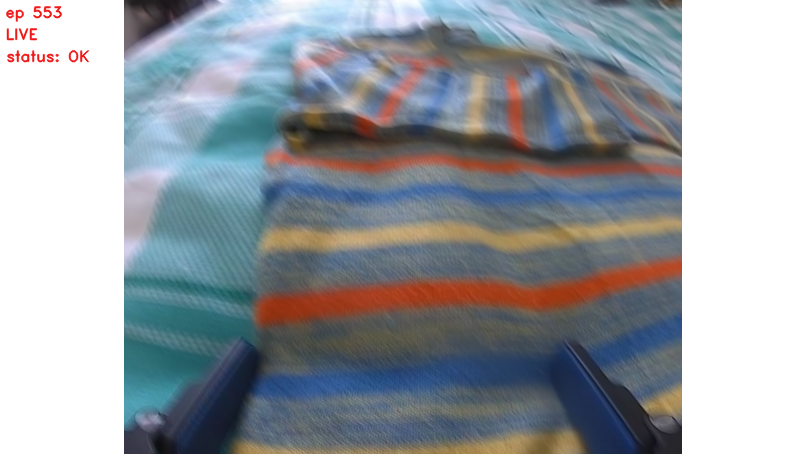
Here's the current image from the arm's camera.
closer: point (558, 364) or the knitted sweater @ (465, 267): point (558, 364)
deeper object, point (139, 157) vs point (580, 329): point (139, 157)
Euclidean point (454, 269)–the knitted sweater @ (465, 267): 4 mm
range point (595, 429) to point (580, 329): 40 mm
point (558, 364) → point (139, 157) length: 244 mm
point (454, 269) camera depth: 116 mm
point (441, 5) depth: 481 mm
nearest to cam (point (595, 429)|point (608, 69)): point (595, 429)
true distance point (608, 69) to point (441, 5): 291 mm
